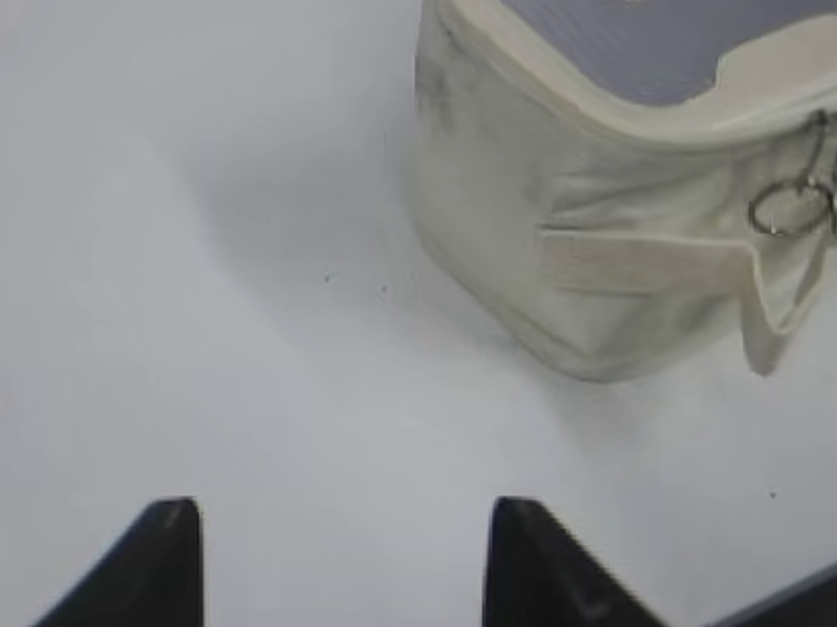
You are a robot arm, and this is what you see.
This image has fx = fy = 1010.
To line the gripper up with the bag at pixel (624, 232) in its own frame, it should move 11.1 centimetres to the right and 3.7 centimetres down.
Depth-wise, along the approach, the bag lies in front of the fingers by 26.3 centimetres.
